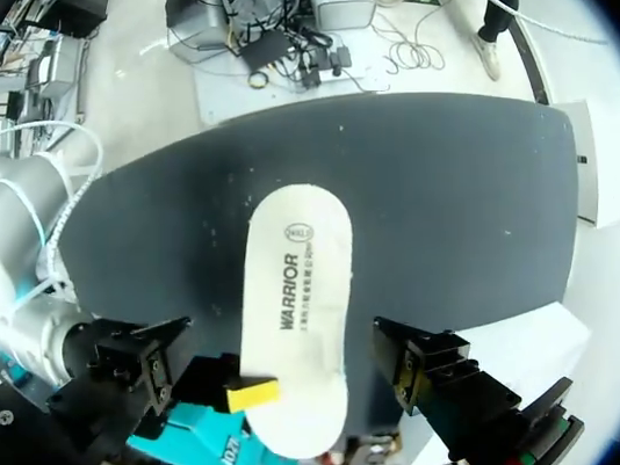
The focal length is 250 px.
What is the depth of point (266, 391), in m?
0.15
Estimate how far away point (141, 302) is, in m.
0.41
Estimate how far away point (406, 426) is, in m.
0.34
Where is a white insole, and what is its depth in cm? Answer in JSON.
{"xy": [297, 302], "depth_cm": 15.2}
